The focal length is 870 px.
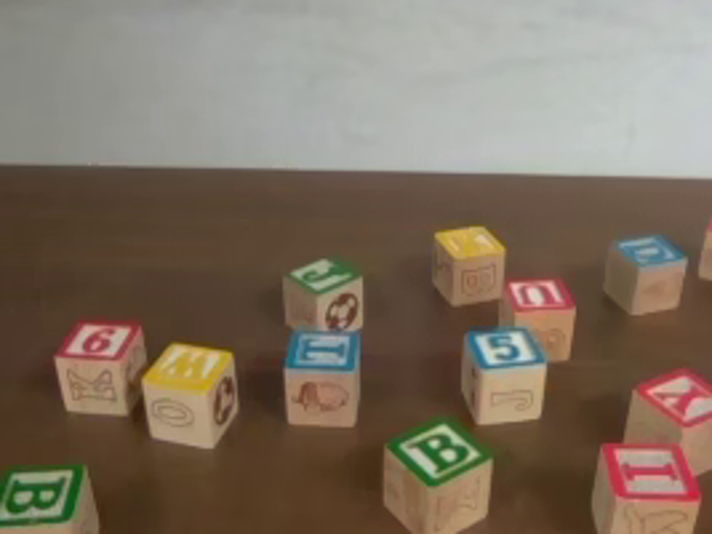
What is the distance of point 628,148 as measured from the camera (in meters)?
0.61

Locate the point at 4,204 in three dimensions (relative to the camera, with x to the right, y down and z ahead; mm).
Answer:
(-236, -42, 591)

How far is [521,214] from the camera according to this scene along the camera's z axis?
0.57m

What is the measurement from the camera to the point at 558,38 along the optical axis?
1.892ft

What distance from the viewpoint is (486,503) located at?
0.33 m

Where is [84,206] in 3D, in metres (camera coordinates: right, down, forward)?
(-0.182, -0.040, 0.589)

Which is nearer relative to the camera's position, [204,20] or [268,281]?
[268,281]

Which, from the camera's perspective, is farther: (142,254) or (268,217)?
(268,217)

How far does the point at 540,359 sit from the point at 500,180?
0.878 ft

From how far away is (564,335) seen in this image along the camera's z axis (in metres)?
0.41

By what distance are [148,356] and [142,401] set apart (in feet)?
0.13

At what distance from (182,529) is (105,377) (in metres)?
0.09

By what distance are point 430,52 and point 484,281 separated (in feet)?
0.65

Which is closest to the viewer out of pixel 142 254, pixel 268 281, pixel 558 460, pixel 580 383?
pixel 558 460

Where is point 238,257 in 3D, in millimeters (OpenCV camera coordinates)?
(-69, -5, 520)

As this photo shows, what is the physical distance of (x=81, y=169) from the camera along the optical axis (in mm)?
646

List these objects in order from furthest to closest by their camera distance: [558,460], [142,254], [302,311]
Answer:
1. [142,254]
2. [302,311]
3. [558,460]

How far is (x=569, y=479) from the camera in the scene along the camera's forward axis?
0.35m

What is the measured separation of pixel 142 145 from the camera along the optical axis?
644 mm

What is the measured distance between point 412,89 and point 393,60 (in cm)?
2.4

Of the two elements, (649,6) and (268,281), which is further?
(649,6)

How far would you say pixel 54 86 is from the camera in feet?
2.06

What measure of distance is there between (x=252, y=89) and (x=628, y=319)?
0.31m
